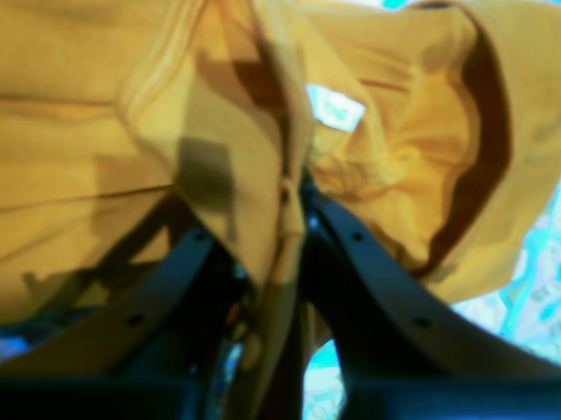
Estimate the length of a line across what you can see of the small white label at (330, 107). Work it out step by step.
Actual span ≈ 1.5 cm
Edge pixels: (323, 123), (339, 92)
Span in the image = √((339 − 323)² + (123 − 92)²) = 35 px
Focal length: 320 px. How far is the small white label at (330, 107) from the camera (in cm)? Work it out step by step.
Depth = focal length × actual span ÷ span in the image = 320 × 1.5 ÷ 35 = 13.7 cm
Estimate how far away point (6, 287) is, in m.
0.120
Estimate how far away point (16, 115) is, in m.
0.115
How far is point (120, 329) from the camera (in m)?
0.056
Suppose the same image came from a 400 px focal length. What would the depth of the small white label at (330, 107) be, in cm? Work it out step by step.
Depth = focal length × actual span ÷ span in the image = 400 × 1.5 ÷ 35 = 17.1 cm
